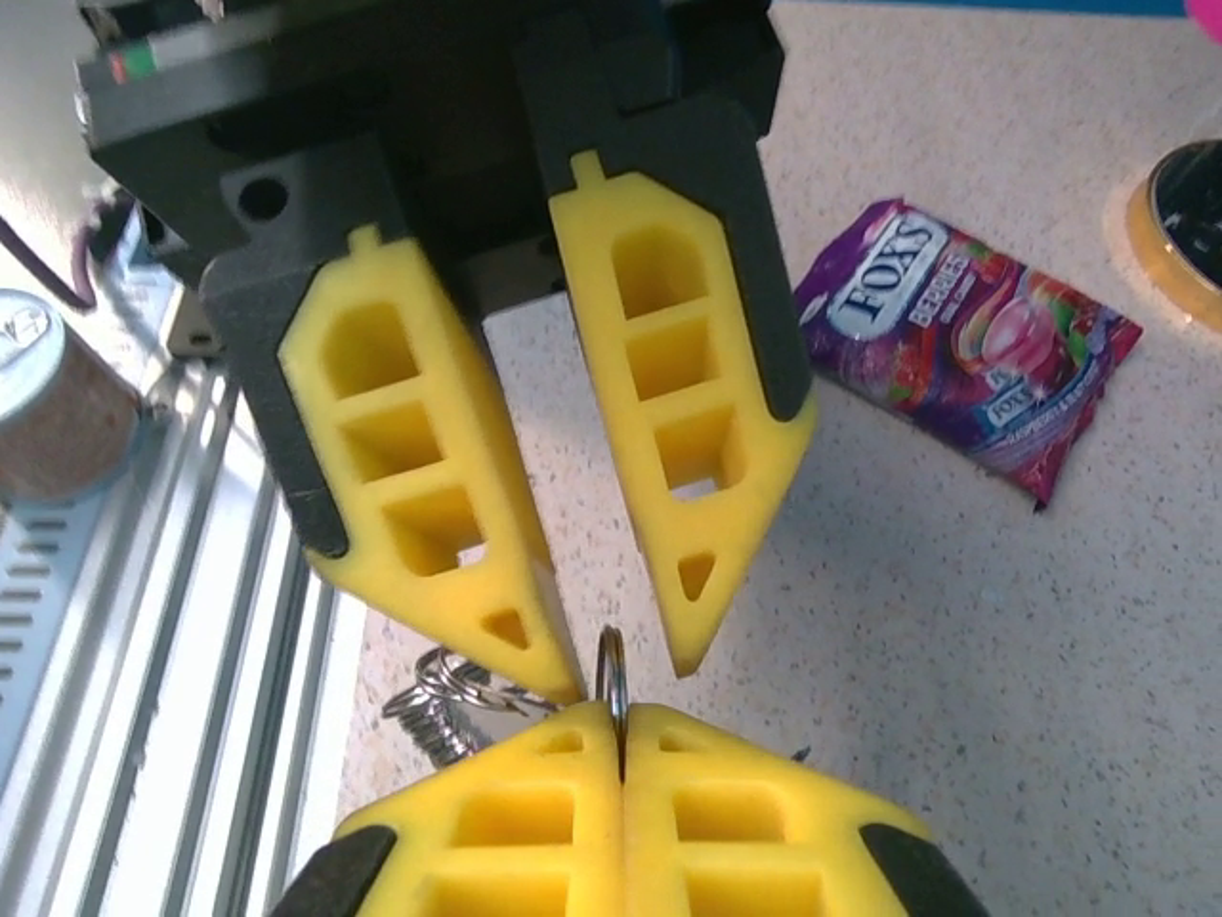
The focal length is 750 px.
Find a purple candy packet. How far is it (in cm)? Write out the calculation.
Pixel: (961, 339)
Endpoints: (817, 260), (1091, 416)
Apparent span = sqrt((1091 - 817)**2 + (416 - 260)**2) = 315 px
Physical span ~ 16.2 cm
Depth = focal length * physical span / apparent span = 750 * 16.2 / 315 = 38.6 cm
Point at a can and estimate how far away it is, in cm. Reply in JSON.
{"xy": [69, 415], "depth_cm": 30.6}
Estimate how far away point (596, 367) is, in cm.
9.1
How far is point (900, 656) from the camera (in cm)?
32.7
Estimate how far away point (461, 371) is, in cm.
9.5
